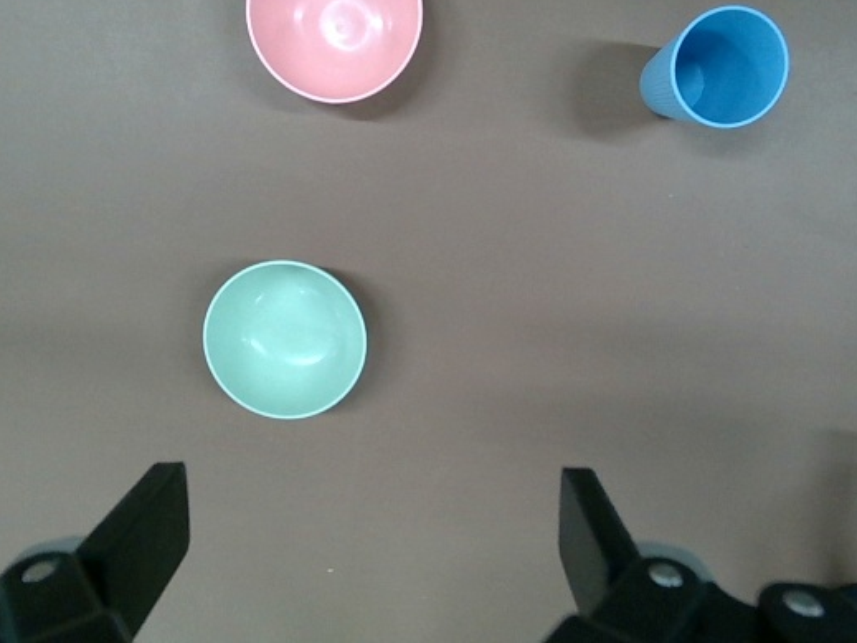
**Question:** What distance is the green bowl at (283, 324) from the robot's fingertips? A rough figure will do. Use a full sentence.
**Answer:** Measured at the fingertips, my distance to the green bowl is 17in.

